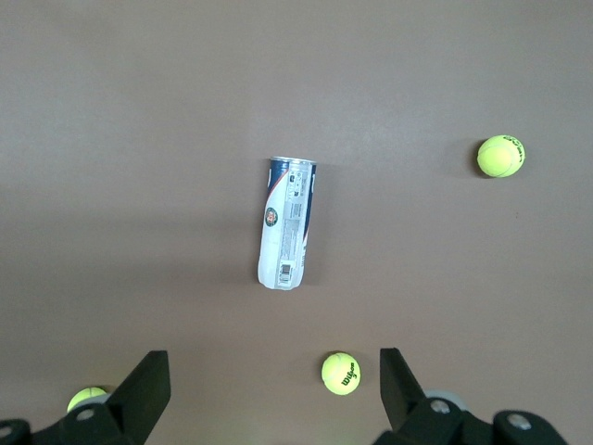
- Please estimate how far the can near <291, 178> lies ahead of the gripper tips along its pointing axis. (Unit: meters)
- Roughly 0.392 meters ahead of the tips.
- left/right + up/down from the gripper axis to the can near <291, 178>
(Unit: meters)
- You'd move 0.004 meters right and 0.084 meters up.
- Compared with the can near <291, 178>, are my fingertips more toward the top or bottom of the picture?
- The fingertips are nearer the bottom of the picture than the can near <291, 178>.
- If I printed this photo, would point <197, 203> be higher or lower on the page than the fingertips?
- Point <197, 203> is higher in the photo.
